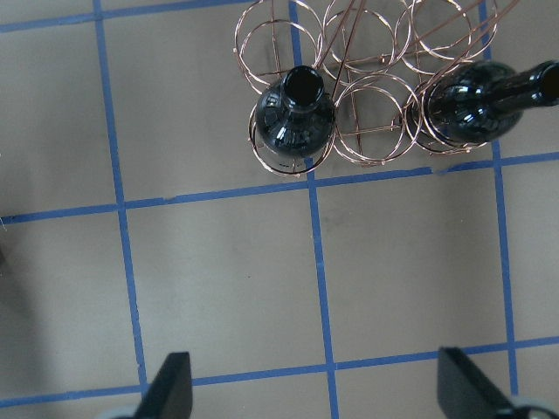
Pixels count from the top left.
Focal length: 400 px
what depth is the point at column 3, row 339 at 20.4 in
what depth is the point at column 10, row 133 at 19.8 in
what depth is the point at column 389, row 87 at 19.8 in
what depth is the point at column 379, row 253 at 20.2 in
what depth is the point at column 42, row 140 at 19.9 in
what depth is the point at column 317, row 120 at 12.9 in
